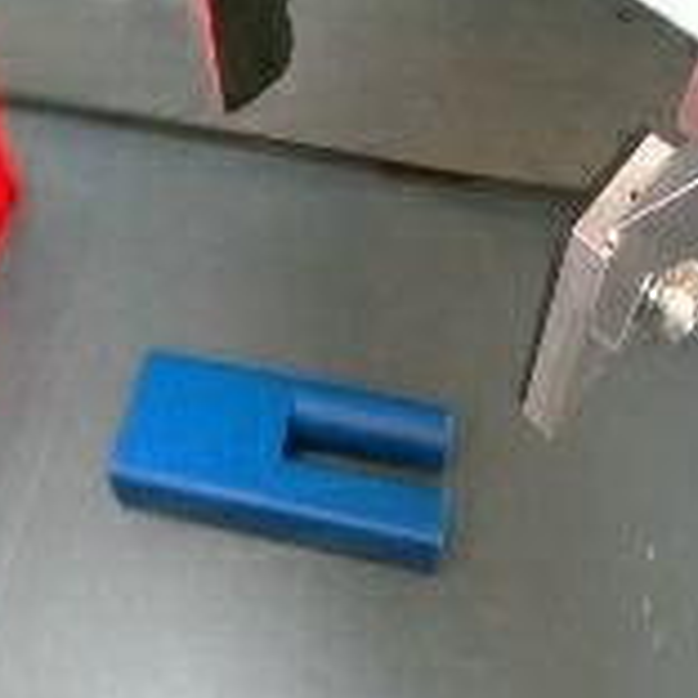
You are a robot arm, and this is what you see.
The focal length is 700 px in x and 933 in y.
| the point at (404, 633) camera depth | 20 centimeters |
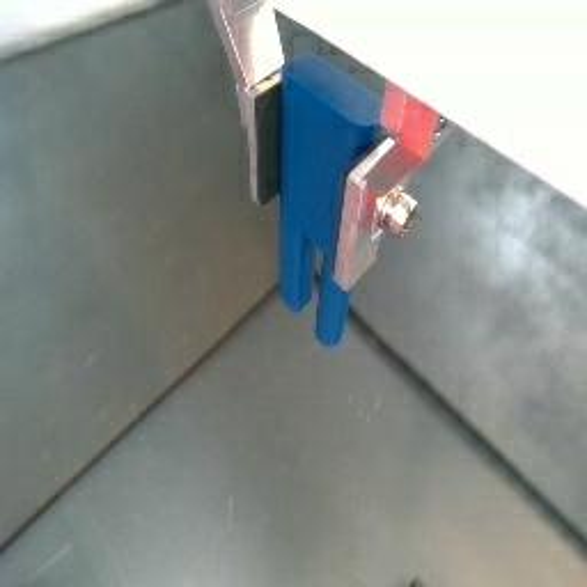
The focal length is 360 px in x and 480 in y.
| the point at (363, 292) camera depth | 35 centimeters |
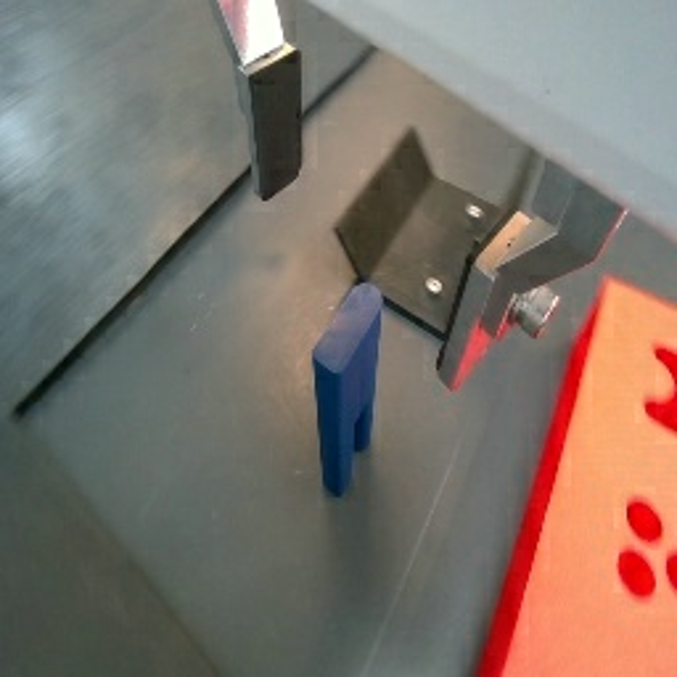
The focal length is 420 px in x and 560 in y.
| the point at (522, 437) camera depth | 26 centimeters |
